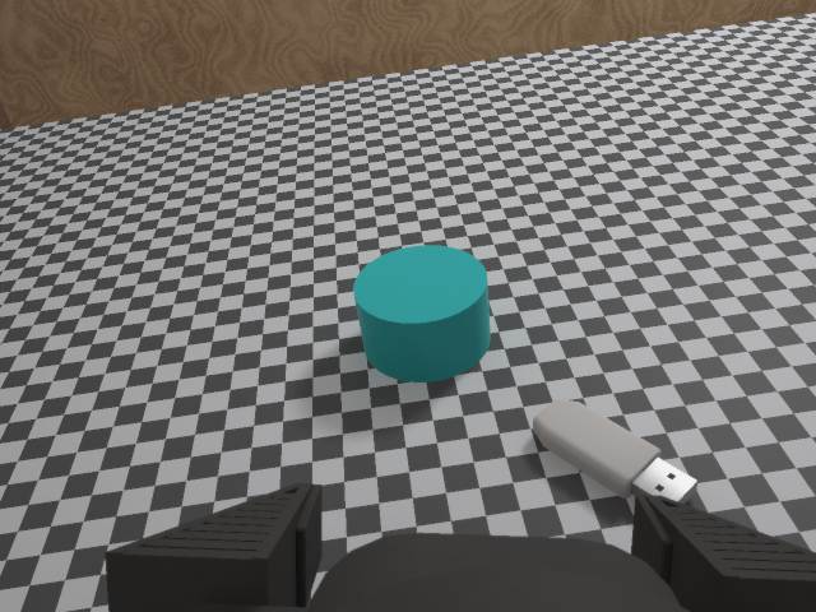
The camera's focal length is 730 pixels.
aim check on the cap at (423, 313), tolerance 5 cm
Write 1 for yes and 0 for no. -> 1
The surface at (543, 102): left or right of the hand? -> right
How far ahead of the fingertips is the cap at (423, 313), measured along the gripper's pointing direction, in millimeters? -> approx. 73 mm
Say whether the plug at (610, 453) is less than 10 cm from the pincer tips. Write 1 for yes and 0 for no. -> 1
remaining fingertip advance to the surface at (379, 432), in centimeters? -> approx. 6 cm
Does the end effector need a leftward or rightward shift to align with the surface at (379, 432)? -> left
